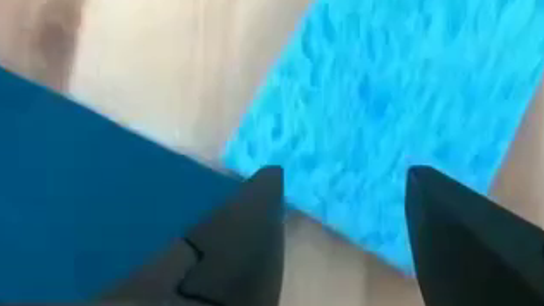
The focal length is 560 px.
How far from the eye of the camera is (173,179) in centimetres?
14.7

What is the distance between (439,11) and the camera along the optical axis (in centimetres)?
13.4

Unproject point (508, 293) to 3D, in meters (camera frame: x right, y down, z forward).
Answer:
(0.028, 0.017, 0.067)

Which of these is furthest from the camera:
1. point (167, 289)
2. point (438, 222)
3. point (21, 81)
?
point (21, 81)

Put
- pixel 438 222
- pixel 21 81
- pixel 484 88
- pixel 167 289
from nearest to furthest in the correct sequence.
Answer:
pixel 167 289 → pixel 438 222 → pixel 484 88 → pixel 21 81

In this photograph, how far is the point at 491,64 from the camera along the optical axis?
0.436 feet

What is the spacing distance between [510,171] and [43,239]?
0.406ft

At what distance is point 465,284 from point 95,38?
0.12 metres

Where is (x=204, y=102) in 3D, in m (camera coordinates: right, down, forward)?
(-0.019, -0.014, 0.156)

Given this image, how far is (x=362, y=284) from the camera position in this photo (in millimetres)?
148

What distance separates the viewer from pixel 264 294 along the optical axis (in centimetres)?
8.4

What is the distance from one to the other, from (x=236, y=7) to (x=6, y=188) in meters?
0.08

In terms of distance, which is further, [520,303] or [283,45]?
[283,45]

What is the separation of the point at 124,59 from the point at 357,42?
67 millimetres

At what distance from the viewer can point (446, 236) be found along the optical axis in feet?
0.28

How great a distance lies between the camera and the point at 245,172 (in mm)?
140

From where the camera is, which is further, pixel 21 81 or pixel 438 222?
pixel 21 81

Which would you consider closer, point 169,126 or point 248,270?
point 248,270

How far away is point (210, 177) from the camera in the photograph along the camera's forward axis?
5.73 inches

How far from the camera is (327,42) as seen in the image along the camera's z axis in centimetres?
13.8

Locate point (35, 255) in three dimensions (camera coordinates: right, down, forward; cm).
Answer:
(-6.0, 2.6, 14.7)
